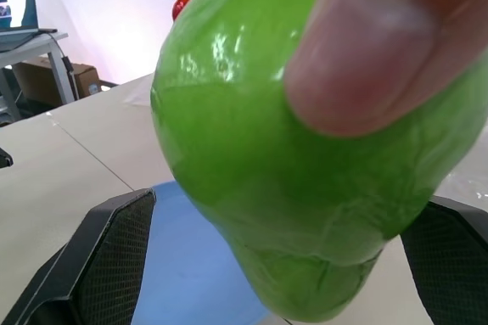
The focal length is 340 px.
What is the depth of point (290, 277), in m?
0.081
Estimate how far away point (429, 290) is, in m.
0.078
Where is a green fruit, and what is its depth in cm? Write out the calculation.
Location: (300, 230)
Opposite edges: (176, 21), (420, 210)
Size in pixels = √((420 − 176)² + (210 − 21)²) = 309 px
Actual size ≈ 6.5 cm
Distance from the camera = focal length × actual size ÷ size in pixels = 340 × 6.5 ÷ 309 = 7.2 cm
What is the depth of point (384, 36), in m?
0.046
